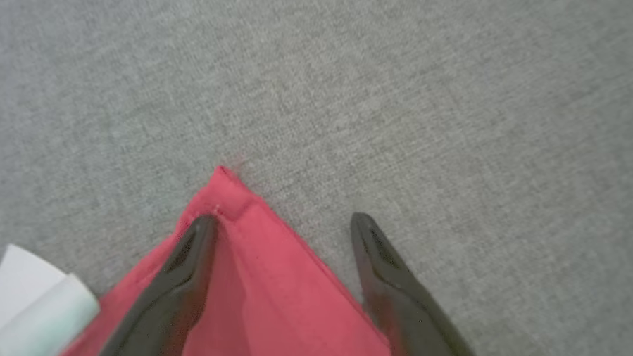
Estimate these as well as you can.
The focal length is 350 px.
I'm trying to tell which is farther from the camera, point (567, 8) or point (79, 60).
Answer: Point (567, 8)
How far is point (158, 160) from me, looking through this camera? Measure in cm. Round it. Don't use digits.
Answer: Eleven centimetres
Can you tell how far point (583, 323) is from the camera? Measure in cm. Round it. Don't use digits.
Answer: Twelve centimetres
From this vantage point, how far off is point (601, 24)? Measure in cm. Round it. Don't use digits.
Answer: Fourteen centimetres
